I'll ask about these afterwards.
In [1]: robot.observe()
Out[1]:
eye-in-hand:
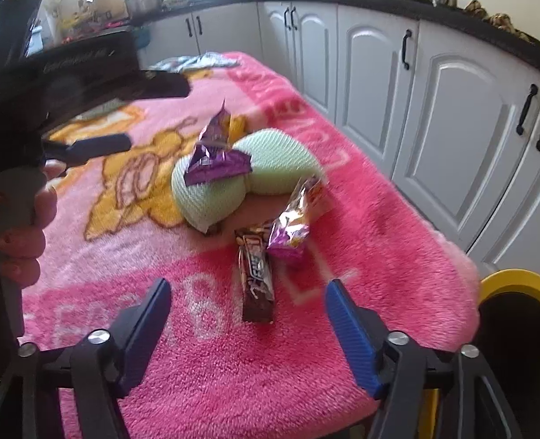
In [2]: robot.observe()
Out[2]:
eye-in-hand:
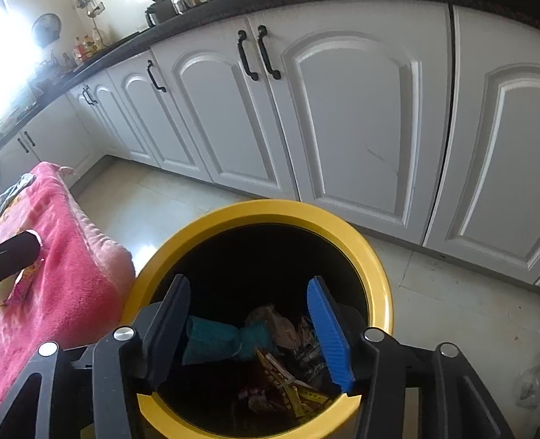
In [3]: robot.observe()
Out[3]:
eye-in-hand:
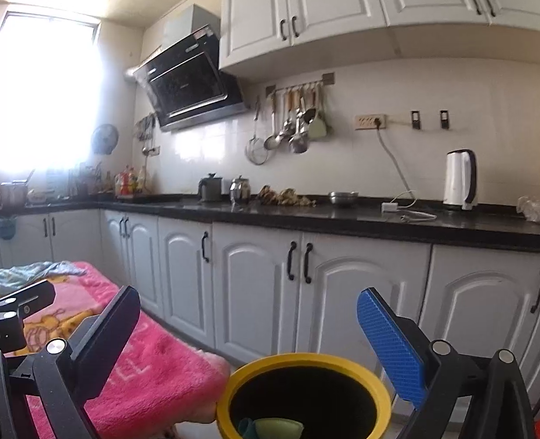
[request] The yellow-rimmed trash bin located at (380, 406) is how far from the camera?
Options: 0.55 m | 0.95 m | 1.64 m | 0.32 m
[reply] 0.32 m
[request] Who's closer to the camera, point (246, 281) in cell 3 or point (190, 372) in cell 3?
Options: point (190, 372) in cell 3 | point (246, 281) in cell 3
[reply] point (190, 372) in cell 3
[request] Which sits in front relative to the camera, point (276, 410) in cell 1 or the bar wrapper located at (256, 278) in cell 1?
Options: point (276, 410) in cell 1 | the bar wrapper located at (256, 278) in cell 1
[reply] point (276, 410) in cell 1
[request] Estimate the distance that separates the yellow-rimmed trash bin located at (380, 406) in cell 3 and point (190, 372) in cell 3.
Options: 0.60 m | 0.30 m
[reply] 0.30 m
